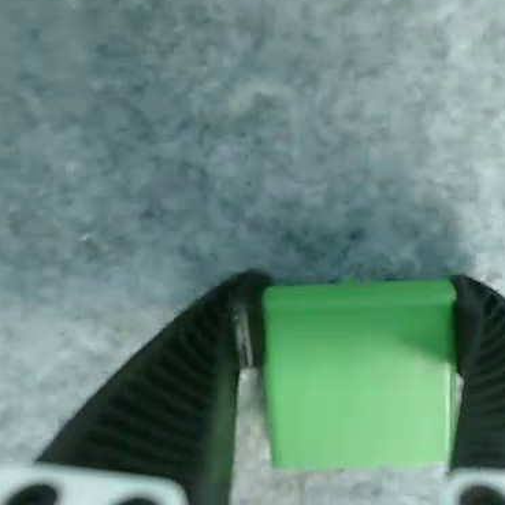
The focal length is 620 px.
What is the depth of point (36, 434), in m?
0.12
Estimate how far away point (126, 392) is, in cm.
8.8
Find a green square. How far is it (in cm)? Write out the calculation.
Location: (359, 371)
Endpoints: (264, 378), (454, 372)
Apparent size = √((454 − 264)² + (378 − 372)²) = 190 px
Physical size ≈ 3.3 cm
Depth = focal length × physical size / apparent size = 620 × 3.3 / 190 = 10.8 cm
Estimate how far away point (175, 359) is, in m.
0.10
